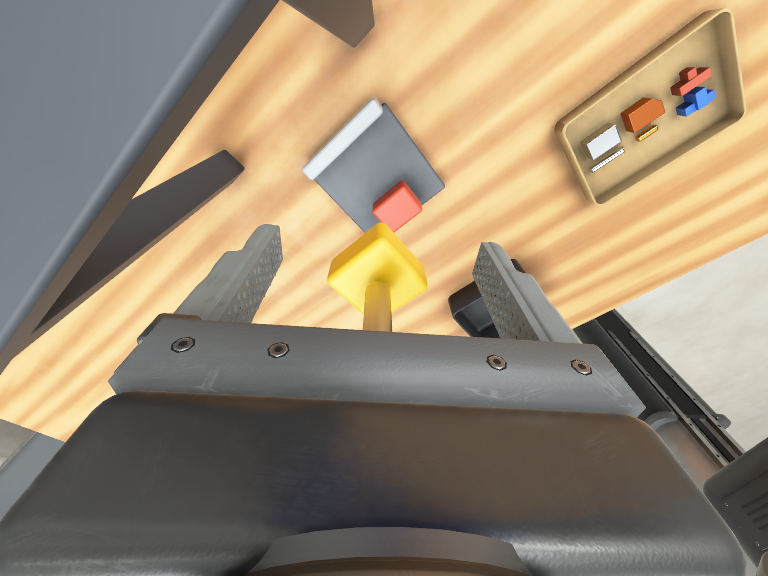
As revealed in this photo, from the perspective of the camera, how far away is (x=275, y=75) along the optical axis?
33.0cm

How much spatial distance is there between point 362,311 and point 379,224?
60 millimetres

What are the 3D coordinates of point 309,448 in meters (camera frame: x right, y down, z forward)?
(-0.012, 0.027, 0.052)

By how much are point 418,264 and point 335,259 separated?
5.7cm

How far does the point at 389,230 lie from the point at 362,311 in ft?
0.189

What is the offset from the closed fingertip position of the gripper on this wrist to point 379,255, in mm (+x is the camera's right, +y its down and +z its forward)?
(-1, 0, 26)

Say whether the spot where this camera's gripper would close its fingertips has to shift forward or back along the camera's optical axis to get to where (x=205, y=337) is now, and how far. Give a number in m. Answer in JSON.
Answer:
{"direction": "back", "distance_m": 0.091}

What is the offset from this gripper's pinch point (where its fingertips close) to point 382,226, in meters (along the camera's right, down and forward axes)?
(0.001, -0.020, 0.037)

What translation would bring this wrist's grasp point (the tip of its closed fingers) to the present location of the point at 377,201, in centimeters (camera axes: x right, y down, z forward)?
(-0.6, -8.8, 22.6)

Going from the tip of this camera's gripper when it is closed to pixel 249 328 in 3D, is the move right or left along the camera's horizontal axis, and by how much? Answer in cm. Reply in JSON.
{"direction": "left", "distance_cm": 3.1}

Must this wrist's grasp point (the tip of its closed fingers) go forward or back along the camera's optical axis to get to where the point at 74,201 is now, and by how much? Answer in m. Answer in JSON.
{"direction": "back", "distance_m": 0.081}

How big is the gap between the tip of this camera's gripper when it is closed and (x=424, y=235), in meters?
0.288

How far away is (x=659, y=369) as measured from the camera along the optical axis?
2.402 ft

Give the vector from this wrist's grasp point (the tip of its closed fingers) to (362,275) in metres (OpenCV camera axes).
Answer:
(-0.012, 0.012, 0.035)

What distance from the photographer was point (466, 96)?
0.343 metres

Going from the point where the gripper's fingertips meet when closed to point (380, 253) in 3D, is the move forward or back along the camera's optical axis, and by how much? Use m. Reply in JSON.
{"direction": "forward", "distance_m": 0.026}

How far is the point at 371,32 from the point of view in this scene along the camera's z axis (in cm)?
31.1

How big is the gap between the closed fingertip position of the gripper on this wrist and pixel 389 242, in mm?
27

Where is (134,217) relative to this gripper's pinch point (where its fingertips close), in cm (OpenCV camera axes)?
(-17.7, -3.1, 6.1)

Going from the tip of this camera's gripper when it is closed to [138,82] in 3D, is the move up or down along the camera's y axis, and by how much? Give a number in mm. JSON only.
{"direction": "up", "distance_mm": 24}
